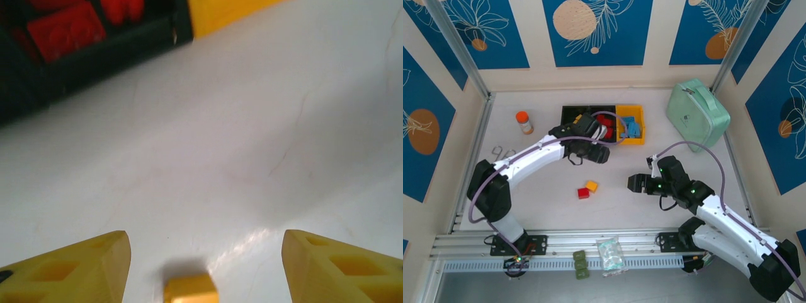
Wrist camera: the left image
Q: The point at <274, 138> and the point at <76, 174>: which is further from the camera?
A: The point at <274, 138>.
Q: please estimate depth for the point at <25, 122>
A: 20.0 centimetres.
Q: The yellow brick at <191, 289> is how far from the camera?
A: 20.0 centimetres.
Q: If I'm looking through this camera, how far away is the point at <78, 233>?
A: 20.6 centimetres.
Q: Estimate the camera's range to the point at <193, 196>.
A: 22.5 centimetres.
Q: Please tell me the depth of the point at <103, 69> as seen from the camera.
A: 18.0 centimetres.
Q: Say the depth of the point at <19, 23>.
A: 17.9 centimetres.
